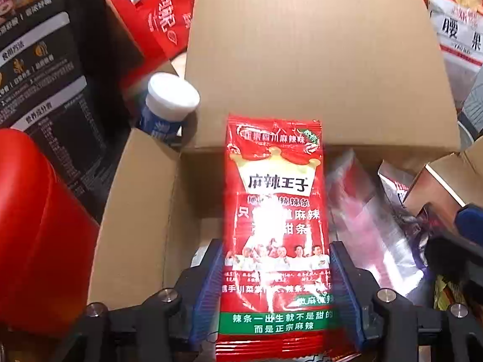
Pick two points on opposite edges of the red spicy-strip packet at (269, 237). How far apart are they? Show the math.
True size ≈ 4.9 cm
Opposite edges: (223, 239), (327, 235)
Size in pixels = √((327 − 223)² + (239 − 235)²) = 104 px
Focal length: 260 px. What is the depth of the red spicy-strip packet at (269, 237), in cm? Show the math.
Distance = focal length × true size / size in pixels = 260 × 4.9 / 104 = 12.2 cm
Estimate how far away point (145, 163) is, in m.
0.13
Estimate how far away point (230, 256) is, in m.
0.11
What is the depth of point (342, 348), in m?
0.10
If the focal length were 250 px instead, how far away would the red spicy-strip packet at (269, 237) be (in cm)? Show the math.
Distance = focal length × true size / size in pixels = 250 × 4.9 / 104 = 11.8 cm
